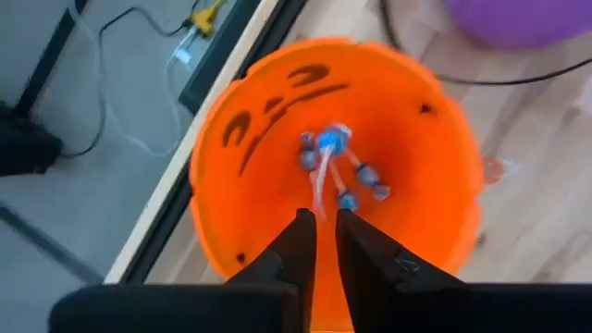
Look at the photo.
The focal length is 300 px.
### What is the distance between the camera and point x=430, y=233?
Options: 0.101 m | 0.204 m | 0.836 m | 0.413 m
0.204 m

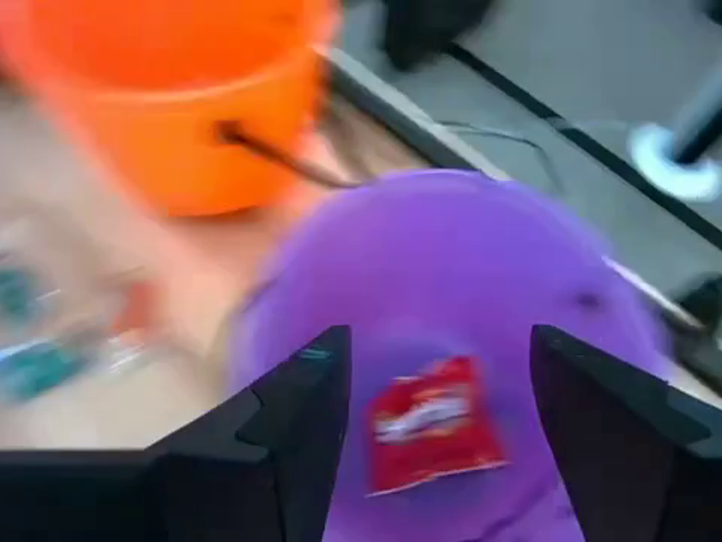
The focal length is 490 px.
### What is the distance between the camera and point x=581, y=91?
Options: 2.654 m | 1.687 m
1.687 m

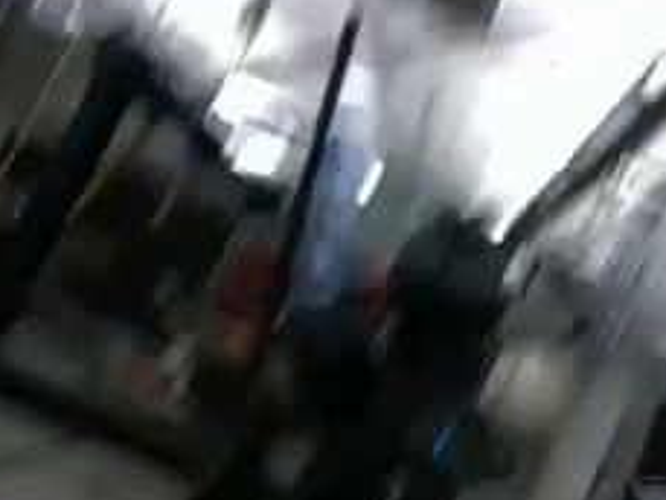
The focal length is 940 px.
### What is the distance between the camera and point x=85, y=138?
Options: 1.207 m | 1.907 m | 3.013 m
1.207 m

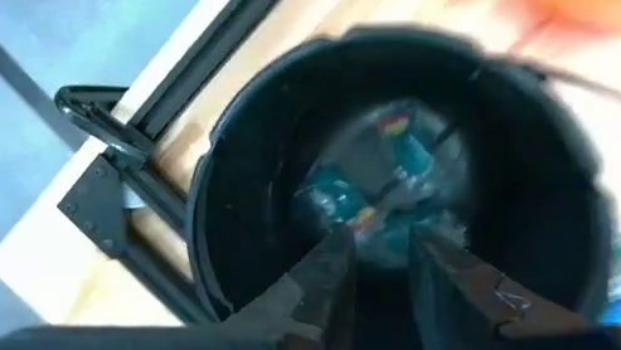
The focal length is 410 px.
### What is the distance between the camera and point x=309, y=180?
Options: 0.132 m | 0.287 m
0.287 m

